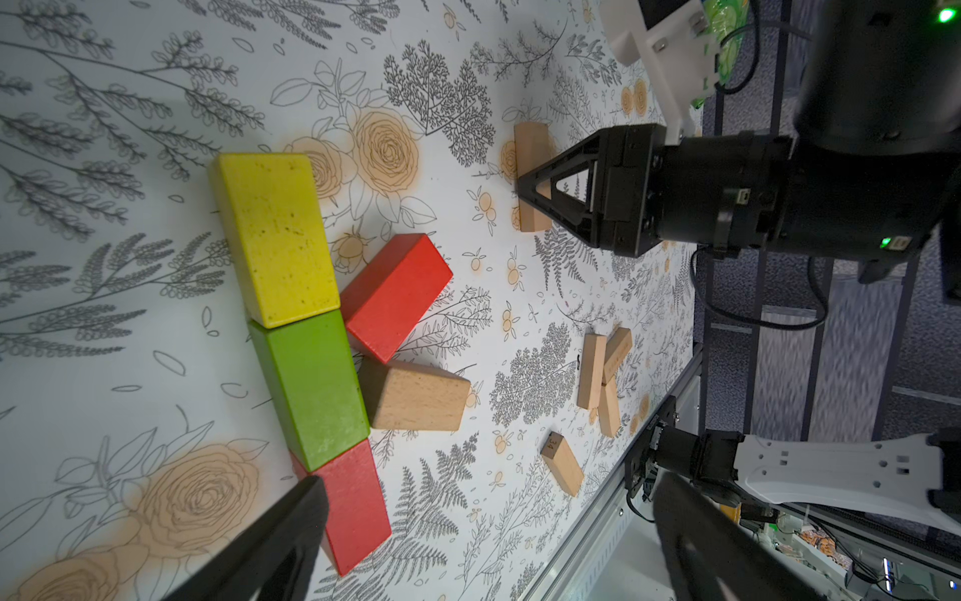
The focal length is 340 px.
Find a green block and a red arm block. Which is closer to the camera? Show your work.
Green block: at (305, 357), depth ≈ 13.7 cm
Red arm block: at (388, 297), depth ≈ 16.2 cm
Depths: 13.7 < 16.2
Answer: green block
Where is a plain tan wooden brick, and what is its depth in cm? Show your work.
Pixel: (415, 397)
Endpoints: (410, 429), (415, 364)
Size in the image = √((415 - 410)² + (429 - 364)²) = 65 px
True size ≈ 3.2 cm
Depth = focal length × true size / size in the image = 340 × 3.2 / 65 = 16.7 cm
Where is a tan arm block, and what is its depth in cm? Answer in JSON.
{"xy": [622, 341], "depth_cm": 40.6}
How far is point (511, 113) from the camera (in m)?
0.250
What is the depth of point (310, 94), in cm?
15.5
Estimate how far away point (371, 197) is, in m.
0.180
